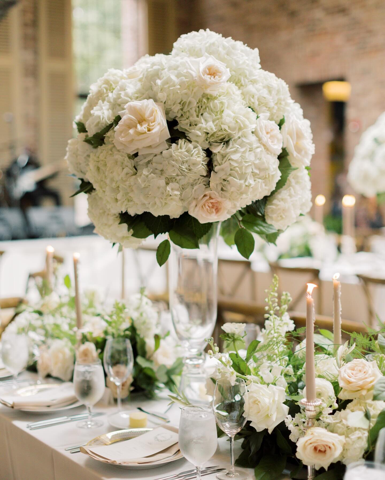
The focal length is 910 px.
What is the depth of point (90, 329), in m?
2.815
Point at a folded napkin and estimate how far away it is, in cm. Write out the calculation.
Location: (139, 448)
Endpoints: (82, 452), (177, 442)
Apparent size = sqrt((177 - 82)^2 + (452 - 442)^2) = 96 px
Actual size ≈ 23.7 cm
Depth = focal length * actual size / apparent size = 910 * 23.7 / 96 = 224.7 cm
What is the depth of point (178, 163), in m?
2.313
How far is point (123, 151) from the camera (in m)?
2.373
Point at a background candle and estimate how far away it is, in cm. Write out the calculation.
Location: (310, 345)
Endpoints: (310, 283), (310, 401)
Apparent size = 401 - 283 = 118 px
Actual size ≈ 26.3 cm
Depth = focal length * actual size / apparent size = 910 * 26.3 / 118 = 202.8 cm
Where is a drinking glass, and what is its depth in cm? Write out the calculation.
Location: (231, 415)
Endpoints: (228, 380), (232, 477)
Apparent size = sqrt((232 - 228)^2 + (477 - 380)^2) = 97 px
Actual size ≈ 22.3 cm
Depth = focal length * actual size / apparent size = 910 * 22.3 / 97 = 209.2 cm
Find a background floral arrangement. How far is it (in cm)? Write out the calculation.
Location: (193, 149)
Endpoints: (68, 152), (312, 145)
Apparent size = sqrt((312 - 68)^2 + (152 - 145)^2) = 244 px
Actual size ≈ 64.0 cm
Depth = focal length * actual size / apparent size = 910 * 64.0 / 244 = 238.7 cm
